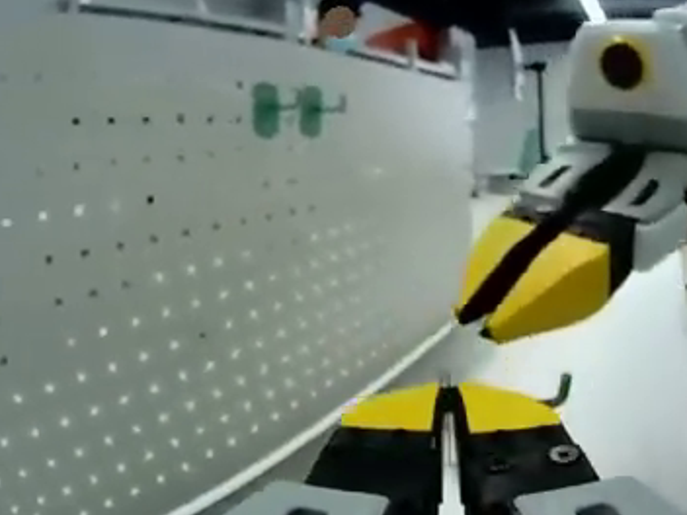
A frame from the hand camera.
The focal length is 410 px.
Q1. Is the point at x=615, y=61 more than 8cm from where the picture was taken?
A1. Yep

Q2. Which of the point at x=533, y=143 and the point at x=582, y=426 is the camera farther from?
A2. The point at x=533, y=143

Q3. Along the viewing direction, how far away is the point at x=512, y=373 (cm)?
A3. Approx. 48.4cm

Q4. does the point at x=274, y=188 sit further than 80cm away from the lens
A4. Nope

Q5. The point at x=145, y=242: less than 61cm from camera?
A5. Yep

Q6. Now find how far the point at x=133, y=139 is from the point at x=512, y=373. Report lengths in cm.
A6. Approx. 47.8cm

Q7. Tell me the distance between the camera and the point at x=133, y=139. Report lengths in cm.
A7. Approx. 23.8cm

